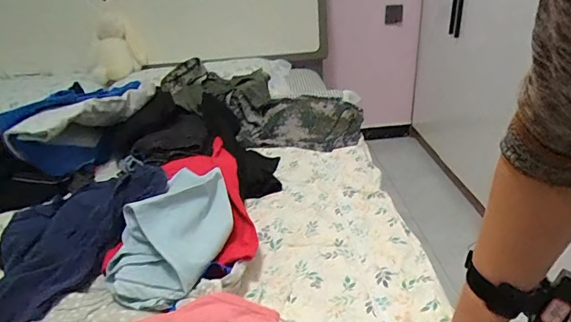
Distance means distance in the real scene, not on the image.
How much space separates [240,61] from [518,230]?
4.913 ft

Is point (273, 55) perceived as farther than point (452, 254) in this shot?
Yes

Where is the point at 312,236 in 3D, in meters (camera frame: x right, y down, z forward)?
(0.058, 0.160, 0.905)

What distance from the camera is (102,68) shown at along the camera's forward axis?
182.5cm

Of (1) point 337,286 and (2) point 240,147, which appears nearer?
(1) point 337,286

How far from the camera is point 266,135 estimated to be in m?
1.324

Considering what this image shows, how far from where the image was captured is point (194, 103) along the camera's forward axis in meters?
1.356

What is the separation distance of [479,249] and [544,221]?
0.066 meters

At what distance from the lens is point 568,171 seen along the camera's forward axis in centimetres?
34.7

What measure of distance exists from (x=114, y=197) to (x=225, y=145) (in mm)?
392

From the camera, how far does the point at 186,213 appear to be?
0.806m

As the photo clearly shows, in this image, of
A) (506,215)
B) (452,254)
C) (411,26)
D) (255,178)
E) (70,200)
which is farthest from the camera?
(411,26)

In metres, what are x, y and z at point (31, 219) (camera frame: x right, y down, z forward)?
(-0.519, 0.120, 0.874)

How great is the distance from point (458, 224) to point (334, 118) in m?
0.835

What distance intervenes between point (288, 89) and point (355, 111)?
48.4 centimetres

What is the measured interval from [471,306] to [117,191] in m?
0.667

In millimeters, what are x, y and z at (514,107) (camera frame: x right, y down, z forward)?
(1308, -307, 2444)

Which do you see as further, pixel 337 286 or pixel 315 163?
pixel 315 163

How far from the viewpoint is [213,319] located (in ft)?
2.084

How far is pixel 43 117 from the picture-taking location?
100.9 centimetres

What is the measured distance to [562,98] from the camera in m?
0.300

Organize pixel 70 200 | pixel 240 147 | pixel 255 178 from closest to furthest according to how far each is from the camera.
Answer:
pixel 70 200 → pixel 255 178 → pixel 240 147

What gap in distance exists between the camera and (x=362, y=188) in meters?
1.057
